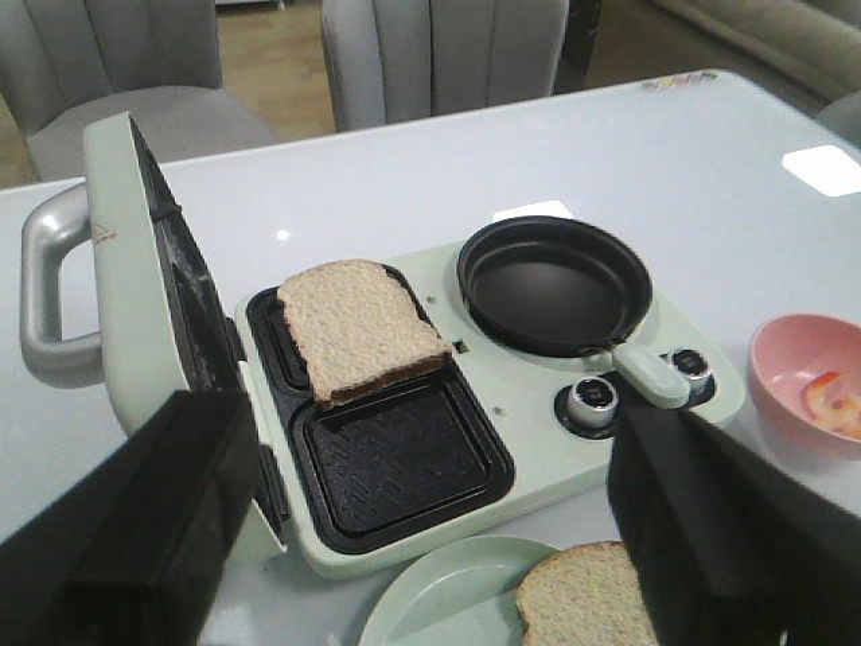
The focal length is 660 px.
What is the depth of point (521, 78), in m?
1.347
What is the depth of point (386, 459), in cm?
45.1
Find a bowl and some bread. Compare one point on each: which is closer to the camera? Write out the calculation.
Bowl: at (797, 349), depth ≈ 57.0 cm
Bread: at (363, 339), depth ≈ 50.0 cm
Comparison: 50.0 < 57.0
Closer: bread
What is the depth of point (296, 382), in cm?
48.8
